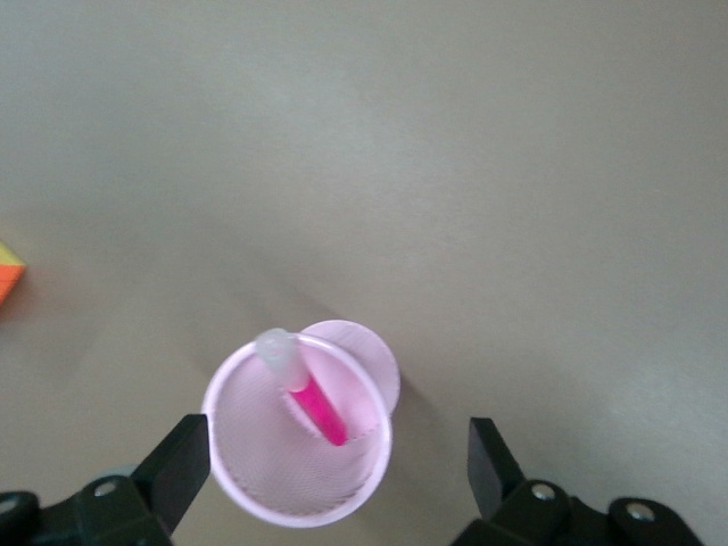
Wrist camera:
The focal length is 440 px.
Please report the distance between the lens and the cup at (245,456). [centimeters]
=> About 22.7 centimetres.
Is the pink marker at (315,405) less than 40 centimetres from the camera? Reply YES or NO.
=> YES.
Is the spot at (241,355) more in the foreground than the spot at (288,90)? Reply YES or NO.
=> YES.
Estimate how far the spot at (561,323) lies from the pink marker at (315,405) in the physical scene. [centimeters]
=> About 15.9 centimetres.
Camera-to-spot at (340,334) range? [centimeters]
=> About 28.1 centimetres.
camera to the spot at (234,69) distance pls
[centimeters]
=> About 30.5 centimetres.
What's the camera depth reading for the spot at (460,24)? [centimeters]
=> About 28.2 centimetres.
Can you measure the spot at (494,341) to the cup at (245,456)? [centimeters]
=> About 16.2 centimetres.
